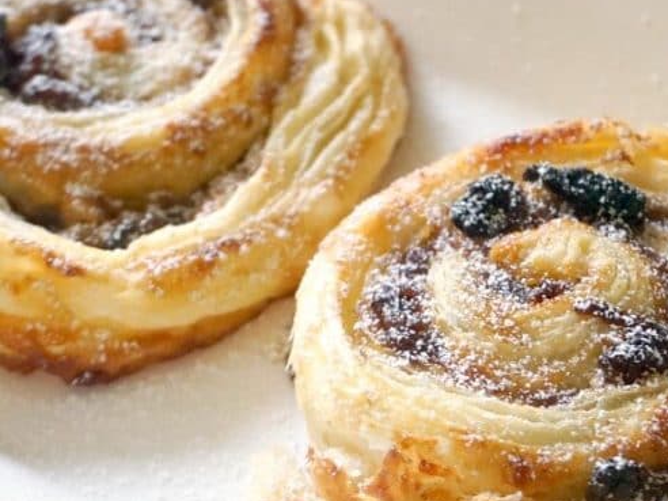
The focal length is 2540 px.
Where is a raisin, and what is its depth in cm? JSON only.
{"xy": [592, 193], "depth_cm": 33.2}
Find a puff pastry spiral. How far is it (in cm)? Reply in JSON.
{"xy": [603, 394], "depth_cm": 30.9}
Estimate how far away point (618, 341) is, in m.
0.313
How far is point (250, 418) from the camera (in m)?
0.327
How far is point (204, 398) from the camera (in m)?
0.330
